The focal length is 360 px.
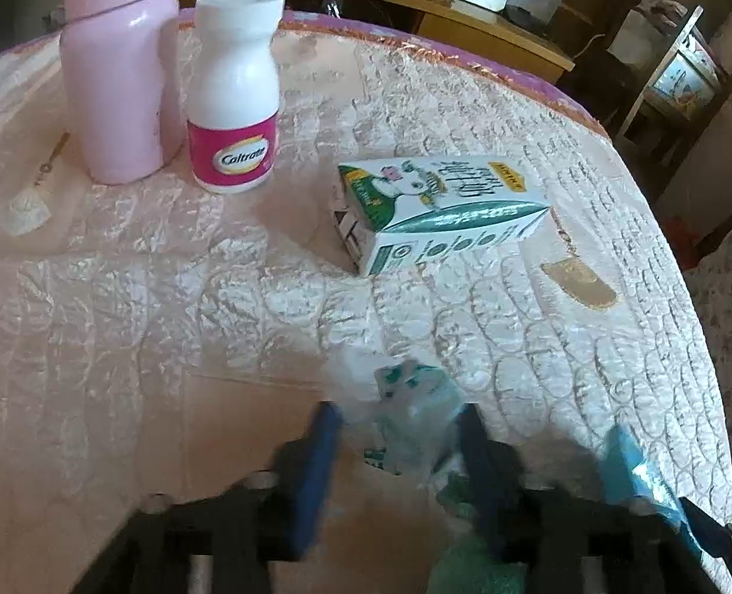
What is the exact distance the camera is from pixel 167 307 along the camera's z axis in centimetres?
14.8

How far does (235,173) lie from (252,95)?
4.5 cm

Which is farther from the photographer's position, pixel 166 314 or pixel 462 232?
pixel 462 232

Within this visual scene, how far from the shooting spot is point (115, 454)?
11.0cm

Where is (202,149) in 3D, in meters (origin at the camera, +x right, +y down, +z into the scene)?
(-0.084, -0.076, 0.162)

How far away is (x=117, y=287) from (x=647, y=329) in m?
0.346

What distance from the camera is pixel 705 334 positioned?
1.930 ft

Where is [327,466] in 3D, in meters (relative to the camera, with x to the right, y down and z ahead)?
(-0.011, 0.046, 0.092)

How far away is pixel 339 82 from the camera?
0.285 meters

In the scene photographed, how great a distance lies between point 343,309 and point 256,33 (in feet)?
0.438

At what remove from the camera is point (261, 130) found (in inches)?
6.46

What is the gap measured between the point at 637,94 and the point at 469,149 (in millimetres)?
1099

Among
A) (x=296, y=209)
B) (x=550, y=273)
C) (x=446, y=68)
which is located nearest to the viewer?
(x=296, y=209)

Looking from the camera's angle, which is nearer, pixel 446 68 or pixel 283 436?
pixel 283 436

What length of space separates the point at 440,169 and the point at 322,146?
0.091 m

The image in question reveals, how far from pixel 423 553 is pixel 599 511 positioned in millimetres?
85

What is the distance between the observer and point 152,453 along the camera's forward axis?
116 millimetres

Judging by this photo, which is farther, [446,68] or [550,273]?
[446,68]

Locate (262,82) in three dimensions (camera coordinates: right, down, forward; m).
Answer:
(-0.050, -0.101, 0.146)

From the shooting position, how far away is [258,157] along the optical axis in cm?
17.7

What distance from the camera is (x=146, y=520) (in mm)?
61

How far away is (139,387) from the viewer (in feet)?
0.418

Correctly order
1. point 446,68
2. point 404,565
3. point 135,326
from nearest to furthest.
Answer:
point 404,565
point 135,326
point 446,68
